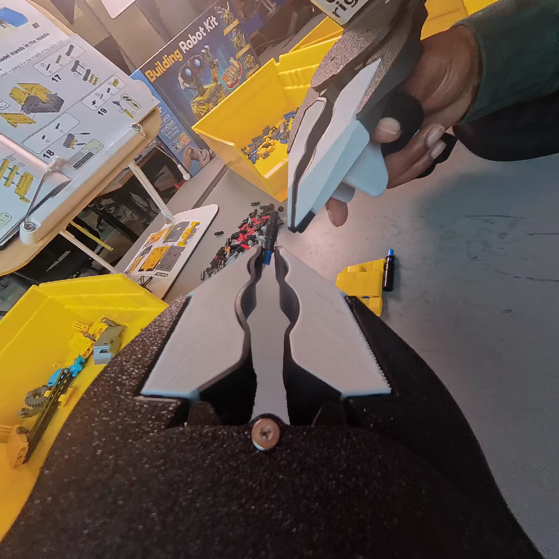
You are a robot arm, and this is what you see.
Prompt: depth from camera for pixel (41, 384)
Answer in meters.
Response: 0.374 m

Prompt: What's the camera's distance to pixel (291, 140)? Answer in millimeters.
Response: 186 mm

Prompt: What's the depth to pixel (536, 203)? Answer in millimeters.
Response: 187 mm

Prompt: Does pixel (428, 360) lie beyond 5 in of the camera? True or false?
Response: true

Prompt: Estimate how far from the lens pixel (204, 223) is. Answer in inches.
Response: 17.3 in

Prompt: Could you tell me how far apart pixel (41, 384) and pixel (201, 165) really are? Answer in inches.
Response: 21.8 in

